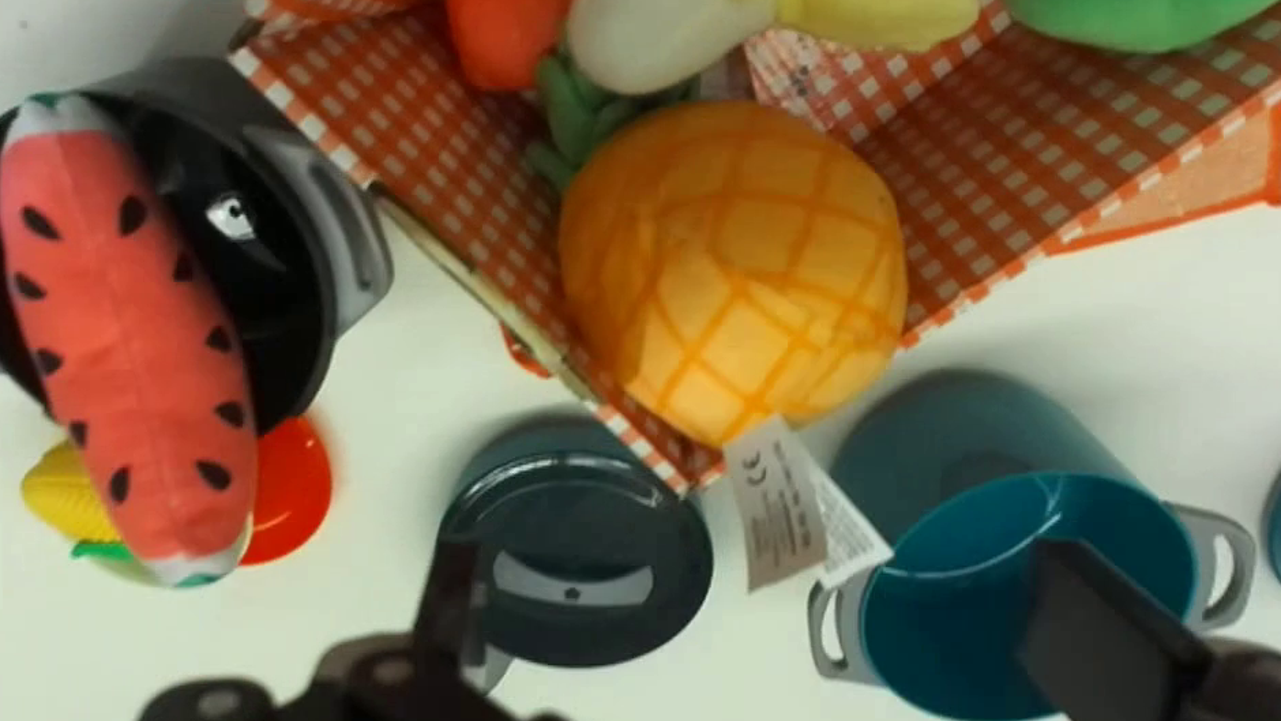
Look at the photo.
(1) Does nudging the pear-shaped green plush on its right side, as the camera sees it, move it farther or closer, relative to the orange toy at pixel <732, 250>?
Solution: closer
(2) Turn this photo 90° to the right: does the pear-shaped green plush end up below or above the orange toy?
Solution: below
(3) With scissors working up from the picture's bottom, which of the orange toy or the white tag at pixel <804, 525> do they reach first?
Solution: the white tag
